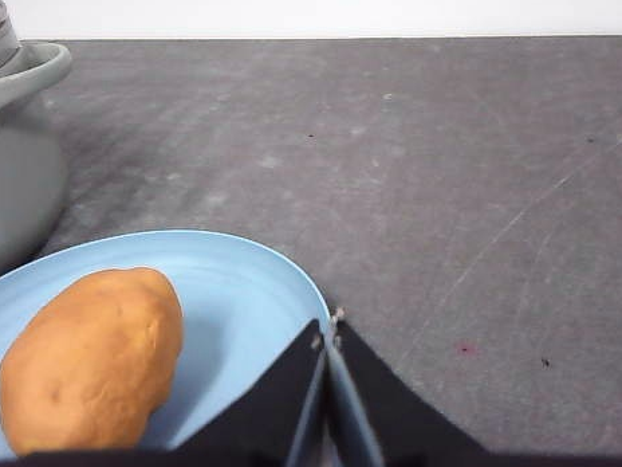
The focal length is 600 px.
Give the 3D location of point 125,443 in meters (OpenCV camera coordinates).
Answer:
(-0.070, 0.080, 0.234)

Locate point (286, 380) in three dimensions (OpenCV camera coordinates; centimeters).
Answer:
(-0.4, 2.4, 10.0)

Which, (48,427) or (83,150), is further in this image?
(83,150)

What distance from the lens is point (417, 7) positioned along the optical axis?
720 mm

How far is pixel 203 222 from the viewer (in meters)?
0.415

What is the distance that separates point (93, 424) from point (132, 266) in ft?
0.471

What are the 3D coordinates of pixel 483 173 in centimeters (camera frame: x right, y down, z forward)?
(12.6, -4.4, 43.8)

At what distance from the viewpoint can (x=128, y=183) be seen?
0.471 metres

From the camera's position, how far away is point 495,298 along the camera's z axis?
1.063ft

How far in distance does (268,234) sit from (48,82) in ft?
0.508

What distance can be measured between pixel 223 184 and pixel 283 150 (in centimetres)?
6.8

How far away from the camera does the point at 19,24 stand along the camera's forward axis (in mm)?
846

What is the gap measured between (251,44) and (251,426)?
28.53 inches

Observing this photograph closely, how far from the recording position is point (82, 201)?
1.479ft

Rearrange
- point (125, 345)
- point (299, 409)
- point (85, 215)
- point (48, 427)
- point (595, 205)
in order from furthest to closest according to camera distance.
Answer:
point (85, 215)
point (595, 205)
point (125, 345)
point (48, 427)
point (299, 409)

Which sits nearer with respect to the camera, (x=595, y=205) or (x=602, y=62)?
(x=595, y=205)

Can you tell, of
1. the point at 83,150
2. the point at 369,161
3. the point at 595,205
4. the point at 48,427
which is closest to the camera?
the point at 48,427

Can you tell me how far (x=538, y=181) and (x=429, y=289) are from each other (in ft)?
0.474

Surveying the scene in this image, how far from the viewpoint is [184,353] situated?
305 mm

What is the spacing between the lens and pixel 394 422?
8.7 cm

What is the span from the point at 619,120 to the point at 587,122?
0.087 feet

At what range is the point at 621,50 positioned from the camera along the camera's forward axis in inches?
24.90

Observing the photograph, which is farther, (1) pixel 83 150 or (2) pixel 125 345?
(1) pixel 83 150
